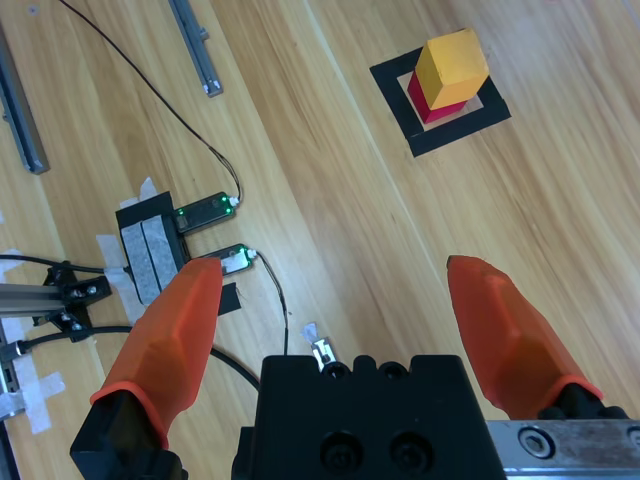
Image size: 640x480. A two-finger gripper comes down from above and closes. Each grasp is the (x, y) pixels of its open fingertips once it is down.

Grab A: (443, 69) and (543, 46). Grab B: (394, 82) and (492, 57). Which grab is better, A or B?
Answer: B

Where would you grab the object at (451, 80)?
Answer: [[400, 97], [496, 67]]

